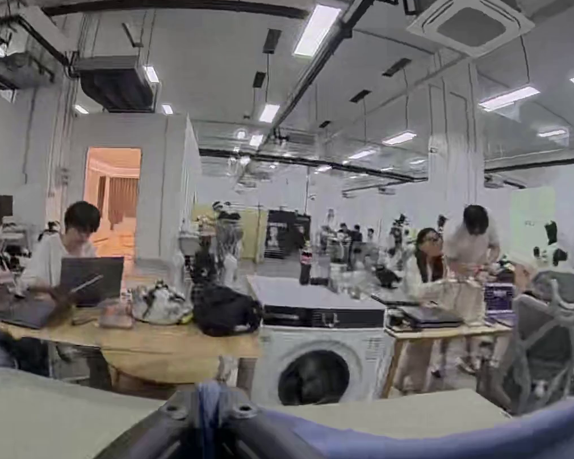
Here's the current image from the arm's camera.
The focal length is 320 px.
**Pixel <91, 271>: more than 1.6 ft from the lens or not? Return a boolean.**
True

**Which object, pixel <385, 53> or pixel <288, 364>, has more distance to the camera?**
Pixel <385, 53>.

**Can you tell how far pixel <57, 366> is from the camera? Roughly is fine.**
Approx. 4 ft.

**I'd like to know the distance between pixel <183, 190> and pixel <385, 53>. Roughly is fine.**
Approx. 18 ft.

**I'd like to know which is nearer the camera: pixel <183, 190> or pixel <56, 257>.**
Pixel <56, 257>.

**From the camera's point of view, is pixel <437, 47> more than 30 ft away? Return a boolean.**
False

